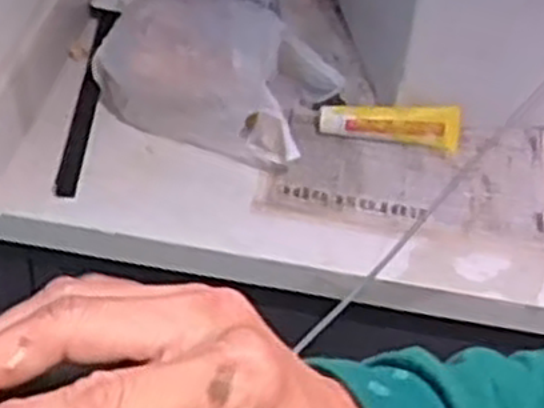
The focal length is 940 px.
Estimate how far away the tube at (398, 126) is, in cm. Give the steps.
Edges: (317, 129), (461, 130)
True span: about 16.7 cm
Apparent span = sqrt((461 - 317)^2 + (130 - 129)^2) = 144 px
Depth = focal length * true span / apparent span = 940 * 16.7 / 144 = 109.0 cm
